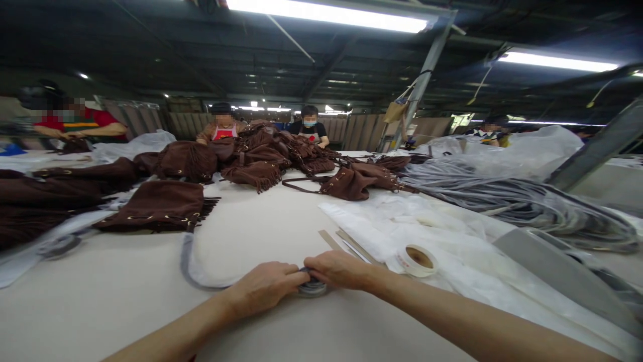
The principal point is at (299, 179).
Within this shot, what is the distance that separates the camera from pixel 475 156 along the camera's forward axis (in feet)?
2.734

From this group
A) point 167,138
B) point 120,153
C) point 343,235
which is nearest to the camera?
point 343,235

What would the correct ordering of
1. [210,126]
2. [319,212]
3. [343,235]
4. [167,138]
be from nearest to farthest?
[343,235] → [319,212] → [167,138] → [210,126]

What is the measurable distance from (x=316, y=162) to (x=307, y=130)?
3.375 feet

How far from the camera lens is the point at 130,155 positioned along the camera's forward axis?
0.987 meters

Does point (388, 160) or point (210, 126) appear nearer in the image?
point (388, 160)

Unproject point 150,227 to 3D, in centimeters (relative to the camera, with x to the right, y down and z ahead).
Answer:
(-43.5, 18.6, 46.3)

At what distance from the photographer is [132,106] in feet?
6.504

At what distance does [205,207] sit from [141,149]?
0.988 m

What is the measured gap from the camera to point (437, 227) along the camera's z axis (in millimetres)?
449

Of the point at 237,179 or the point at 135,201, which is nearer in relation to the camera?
the point at 135,201

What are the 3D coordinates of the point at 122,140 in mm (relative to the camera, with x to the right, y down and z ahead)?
(-1798, -529, 1606)

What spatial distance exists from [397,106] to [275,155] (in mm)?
1159

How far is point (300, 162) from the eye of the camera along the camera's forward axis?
0.969m

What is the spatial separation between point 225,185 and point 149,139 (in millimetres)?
1033

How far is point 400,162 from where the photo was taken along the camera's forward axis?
102.3cm

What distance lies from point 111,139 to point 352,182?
2284 mm

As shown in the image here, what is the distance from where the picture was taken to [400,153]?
132.2 centimetres

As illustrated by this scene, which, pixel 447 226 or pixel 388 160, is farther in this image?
pixel 388 160

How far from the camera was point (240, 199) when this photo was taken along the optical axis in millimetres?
645

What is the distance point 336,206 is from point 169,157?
760mm

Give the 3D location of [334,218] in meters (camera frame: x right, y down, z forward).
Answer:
(0.118, 0.169, 0.520)

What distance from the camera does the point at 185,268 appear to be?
31.0cm
